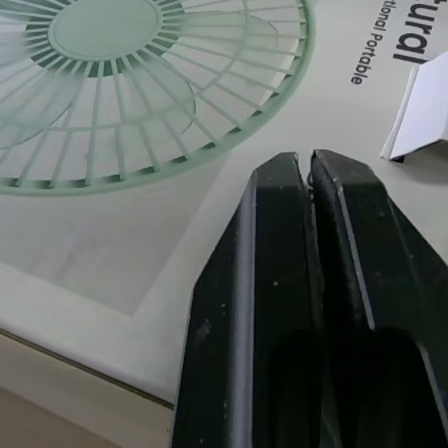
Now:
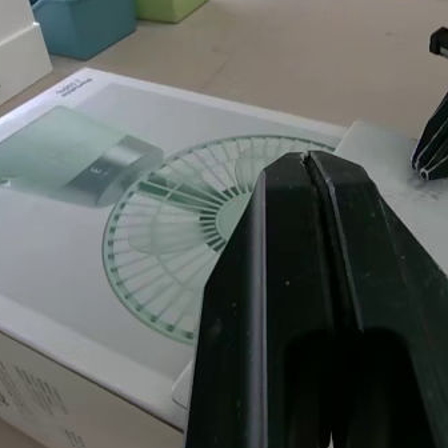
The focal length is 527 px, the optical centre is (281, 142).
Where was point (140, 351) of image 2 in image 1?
out of view
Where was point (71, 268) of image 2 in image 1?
out of view
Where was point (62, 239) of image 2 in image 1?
out of view
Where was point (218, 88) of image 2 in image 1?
out of view
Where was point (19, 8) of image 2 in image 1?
out of view
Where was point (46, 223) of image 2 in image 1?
out of view
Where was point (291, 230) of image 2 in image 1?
on the gripper
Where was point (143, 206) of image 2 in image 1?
out of view
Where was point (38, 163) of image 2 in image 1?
out of view
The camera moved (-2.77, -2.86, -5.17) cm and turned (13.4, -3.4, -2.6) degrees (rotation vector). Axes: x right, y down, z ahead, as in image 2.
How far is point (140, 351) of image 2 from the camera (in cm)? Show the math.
In image 1: out of view, so can't triangulate
Estimated depth ≈ 15.1 cm
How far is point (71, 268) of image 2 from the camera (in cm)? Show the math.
In image 1: out of view, so can't triangulate
Estimated depth ≈ 17.7 cm
